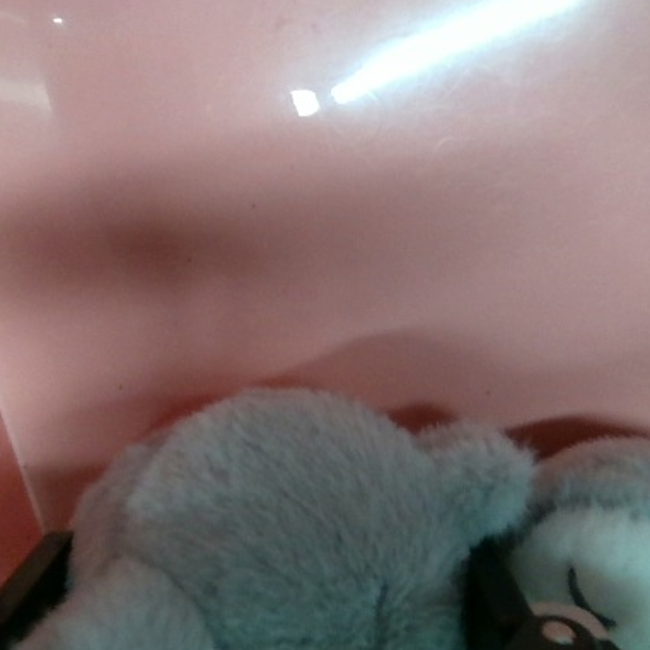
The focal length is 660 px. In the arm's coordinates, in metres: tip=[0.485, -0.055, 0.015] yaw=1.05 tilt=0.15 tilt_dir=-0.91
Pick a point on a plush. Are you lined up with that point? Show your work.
Plush: pixel (270, 553)
Spot straight below the gripper: (275, 504)
Gap right in the image ~ 0.005 m
Gap up in the image ~ 0.024 m (as if seen from straight overhead; perspective puts the point's pixel below the landing spot)
Image right, in the arm's axes = (cos(yaw), sin(yaw)) = (cos(1.05), sin(1.05)) = (0.498, 0.867)
Image up, in the arm's axes = (-sin(yaw), cos(yaw)) = (-0.867, 0.498)
Move = gap right * image right + gap up * image up = 0.005 * (0.498, 0.867) + 0.024 * (-0.867, 0.498) = (-0.018, 0.016) m
New position = tip + move = (0.485, -0.055) + (-0.018, 0.016) = (0.467, -0.039) m
Length of the move = sqrt((-0.018)**2 + 0.016**2) = 0.024 m
Lined up (within 0.02 m)? 0.024 >= 0.02, so no
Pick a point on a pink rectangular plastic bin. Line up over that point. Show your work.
Pink rectangular plastic bin: pixel (120, 157)
Spot straight below the gripper: (275, 504)
Gap right in the image ~ -0.035 m
Gap up in the image ~ 0.093 m
Image right, in the arm's axes = (cos(yaw), sin(yaw)) = (cos(1.05), sin(1.05)) = (0.498, 0.867)
Image up, in the arm's axes = (-sin(yaw), cos(yaw)) = (-0.867, 0.498)
Move = gap right * image right + gap up * image up = -0.035 * (0.498, 0.867) + 0.093 * (-0.867, 0.498) = (-0.098, 0.016) m
New position = tip + move = (0.485, -0.055) + (-0.098, 0.016) = (0.387, -0.039) m
Length of the move = sqrt((-0.098)**2 + 0.016**2) = 0.099 m
Lined up before moving (within 0.02 m)? 0.099 >= 0.02, so no
